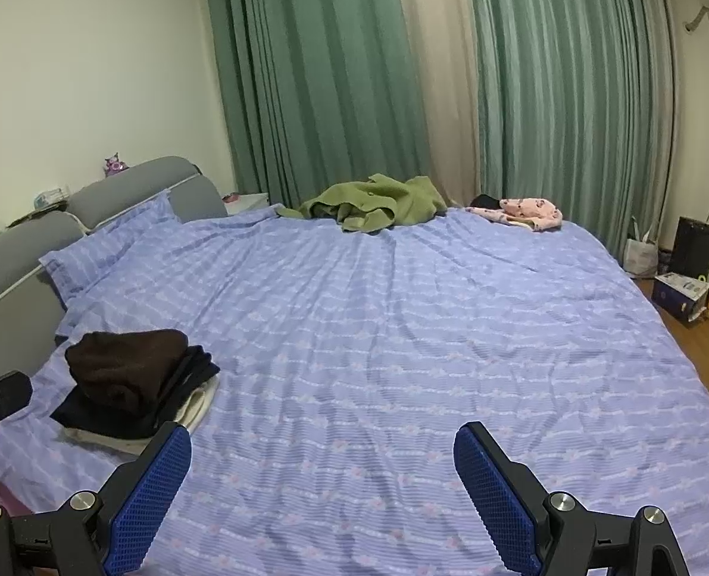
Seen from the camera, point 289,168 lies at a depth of 249 cm.
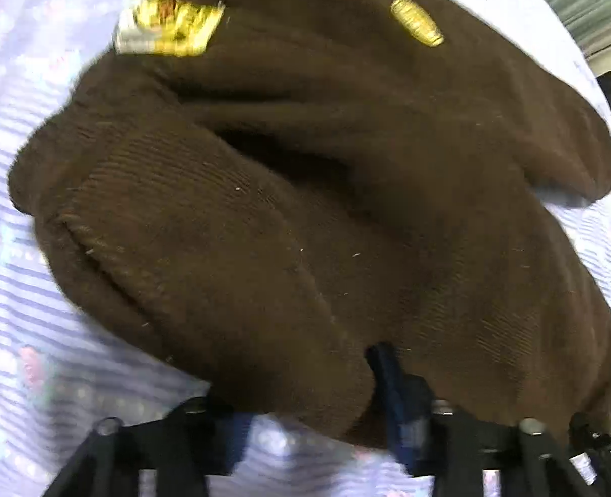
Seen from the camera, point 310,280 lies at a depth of 10 cm.
